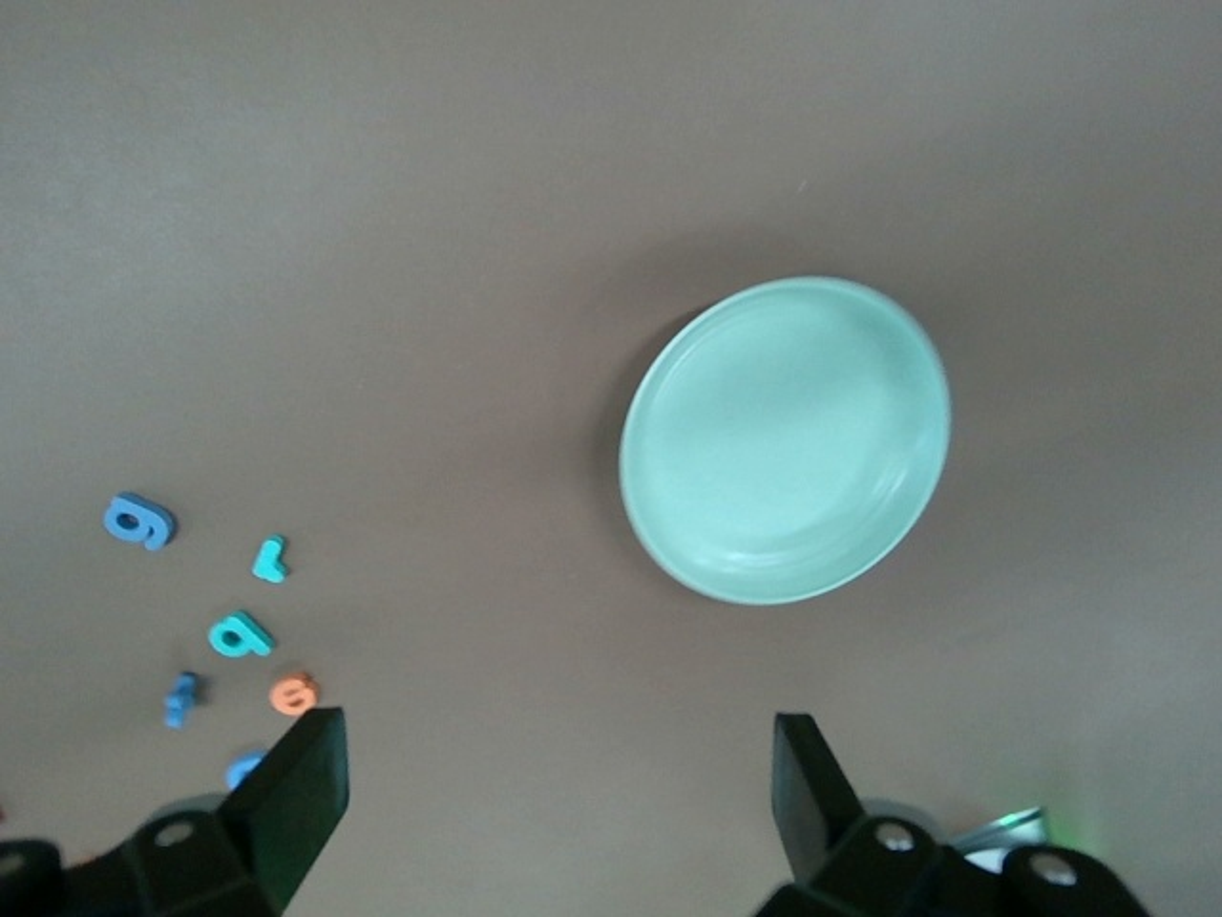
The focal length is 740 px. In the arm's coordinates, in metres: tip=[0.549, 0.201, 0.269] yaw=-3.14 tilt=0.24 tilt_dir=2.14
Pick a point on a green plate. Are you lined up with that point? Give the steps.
Green plate: at (785, 440)
Spot straight below the gripper: (527, 416)
Error right in the image ≈ 0.155 m
Error up in the image ≈ -0.020 m
Image right, in the arm's axes = (cos(yaw), sin(yaw)) = (cos(-3.14), sin(-3.14)) = (-1.000, -0.002)
Image up, in the arm's axes = (-sin(yaw), cos(yaw)) = (0.002, -1.000)
Move = error right · image right + error up · image up = 0.155 · (-1.000, -0.002) + (-0.020) · (0.002, -1.000) = (-0.155, 0.020) m
Target = tip + move = (0.549, 0.201) + (-0.155, 0.020) = (0.394, 0.221) m
Length of the move = √((-0.155)² + 0.020²) = 0.156 m
Lined up (within 0.02 m)? 0.156 ≥ 0.02, so no
